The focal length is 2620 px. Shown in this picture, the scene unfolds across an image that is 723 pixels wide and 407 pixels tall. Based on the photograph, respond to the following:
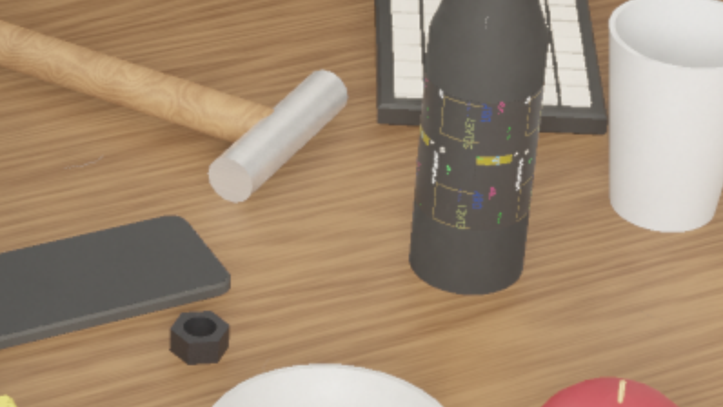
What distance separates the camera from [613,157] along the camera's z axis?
55.19 inches

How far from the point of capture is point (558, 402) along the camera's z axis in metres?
1.16

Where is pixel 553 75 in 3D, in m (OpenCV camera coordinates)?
(0.110, -0.074, 1.502)

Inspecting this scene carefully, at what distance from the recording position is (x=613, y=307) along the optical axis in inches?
52.78

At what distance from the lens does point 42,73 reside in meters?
1.48

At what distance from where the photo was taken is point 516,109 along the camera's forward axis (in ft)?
4.22

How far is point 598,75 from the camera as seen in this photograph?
1512mm

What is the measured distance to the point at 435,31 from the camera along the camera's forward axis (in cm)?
128.2

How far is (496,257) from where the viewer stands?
1.33 meters

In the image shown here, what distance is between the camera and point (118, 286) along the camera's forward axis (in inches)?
51.80
